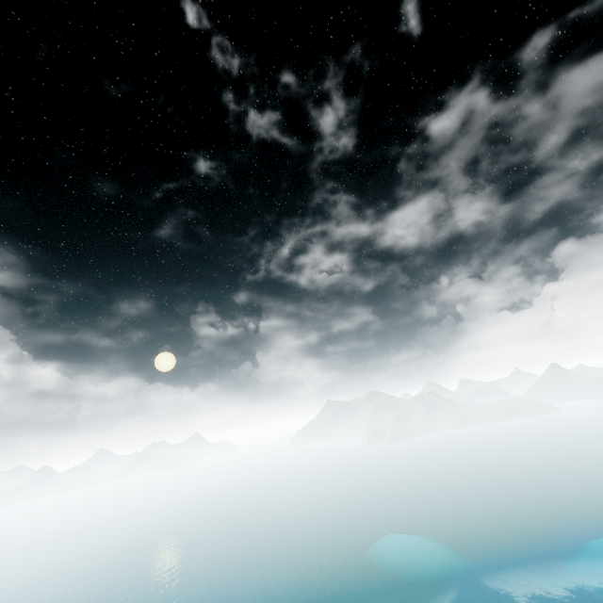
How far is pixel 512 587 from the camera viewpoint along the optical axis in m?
61.2

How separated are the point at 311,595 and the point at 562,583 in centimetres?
5555

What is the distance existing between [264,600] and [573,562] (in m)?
71.7

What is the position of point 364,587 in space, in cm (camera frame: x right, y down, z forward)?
(1587, 7244, 7638)

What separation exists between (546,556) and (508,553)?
939cm

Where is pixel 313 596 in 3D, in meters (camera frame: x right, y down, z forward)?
(3.00, 75.25, 76.81)

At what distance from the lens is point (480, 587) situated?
6375 centimetres

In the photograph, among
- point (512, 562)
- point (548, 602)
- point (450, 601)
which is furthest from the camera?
point (512, 562)

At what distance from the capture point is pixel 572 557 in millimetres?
65062

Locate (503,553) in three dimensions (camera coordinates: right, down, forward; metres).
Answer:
(50.99, 63.58, 76.06)

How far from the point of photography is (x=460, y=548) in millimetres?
79000

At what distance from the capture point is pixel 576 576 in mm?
58531

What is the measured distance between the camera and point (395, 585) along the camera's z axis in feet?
230

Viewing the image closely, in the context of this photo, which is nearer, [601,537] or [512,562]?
[601,537]

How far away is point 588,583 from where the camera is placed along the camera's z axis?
5612 centimetres

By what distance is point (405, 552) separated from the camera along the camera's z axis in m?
76.5

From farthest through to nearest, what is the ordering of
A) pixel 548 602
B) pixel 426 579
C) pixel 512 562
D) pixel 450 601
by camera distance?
pixel 512 562 → pixel 426 579 → pixel 450 601 → pixel 548 602

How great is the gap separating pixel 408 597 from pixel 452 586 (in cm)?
989

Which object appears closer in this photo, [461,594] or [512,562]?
[461,594]

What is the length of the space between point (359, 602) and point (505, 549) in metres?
39.9

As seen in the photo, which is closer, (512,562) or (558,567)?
(558,567)

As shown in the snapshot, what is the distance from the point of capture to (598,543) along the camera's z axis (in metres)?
64.4

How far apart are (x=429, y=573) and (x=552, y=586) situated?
2316cm
